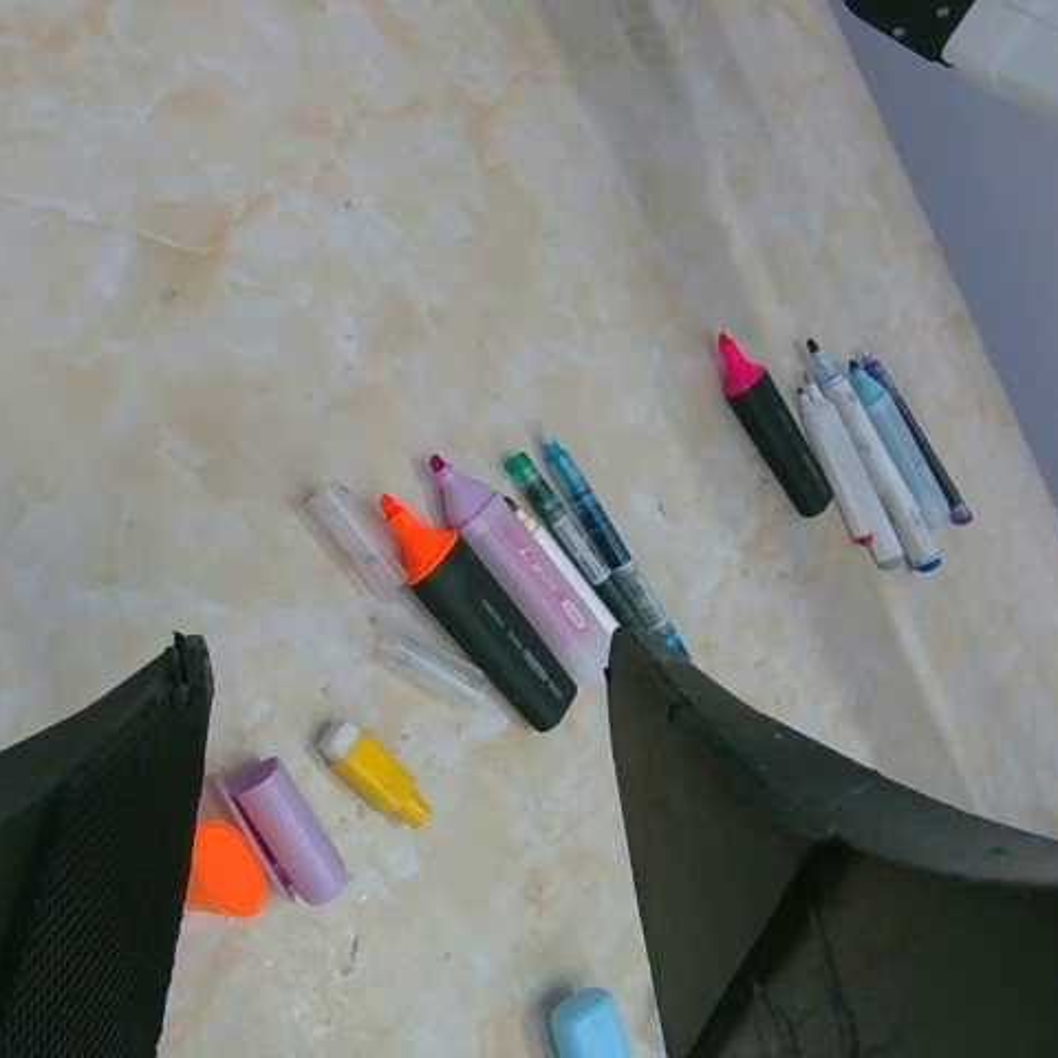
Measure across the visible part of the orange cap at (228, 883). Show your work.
True span ≈ 2.1 cm
Endpoints: (224, 915), (236, 830)
Apparent span = sqrt((236 - 224)^2 + (915 - 830)^2) = 86 px
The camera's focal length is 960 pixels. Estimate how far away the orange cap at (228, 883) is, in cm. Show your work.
Distance = focal length * true span / apparent span = 960 * 2.1 / 86 = 23.4 cm
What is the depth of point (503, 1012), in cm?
30.6
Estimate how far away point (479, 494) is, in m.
0.337
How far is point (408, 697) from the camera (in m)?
0.315
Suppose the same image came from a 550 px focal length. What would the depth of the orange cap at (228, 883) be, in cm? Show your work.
Distance = focal length * true span / apparent span = 550 * 2.1 / 86 = 13.4 cm
